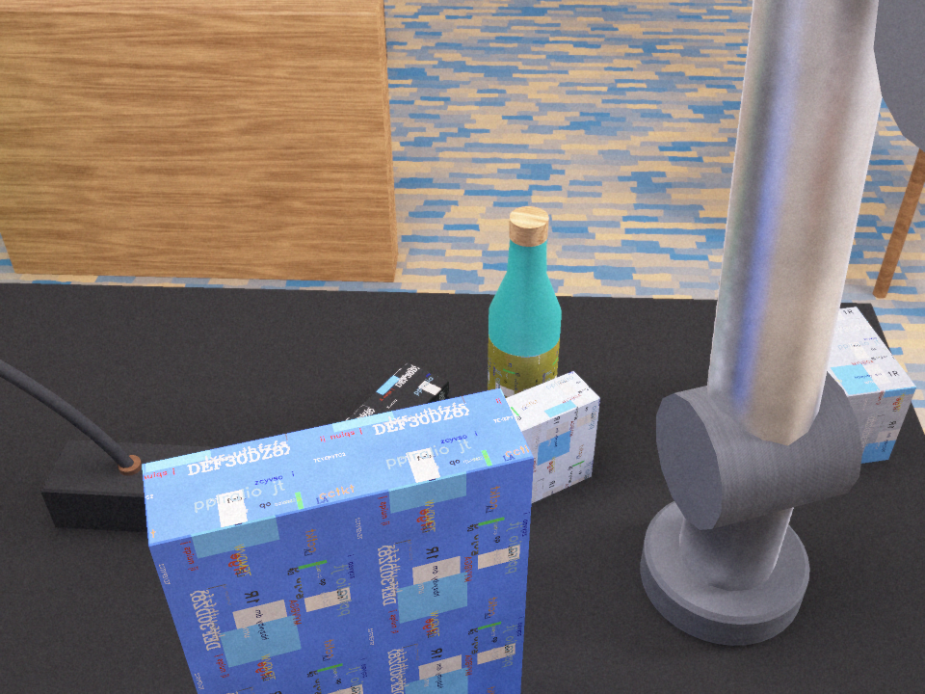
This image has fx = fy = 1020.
Q: depth from camera for the bottle at (524, 310)
In inches, please. A rough figure will do.
A: roughly 32 inches
Q: Which of these two is further from the camera: pixel (441, 670), pixel (454, 235)?
A: pixel (454, 235)
Q: What's the additional depth of pixel (660, 8) compared with pixel (596, 405) in inches? A rough figure will do.
A: roughly 95 inches
Q: What distance separates pixel (596, 405) from pixel (545, 319) in inches? A rough figure will do.
A: roughly 3 inches
Q: Who's closer to the camera, pixel (652, 283) or pixel (545, 319)?
A: pixel (545, 319)
Q: Could you estimate how far pixel (775, 156) is from the camera in inches? A rough figure will do.
A: roughly 22 inches
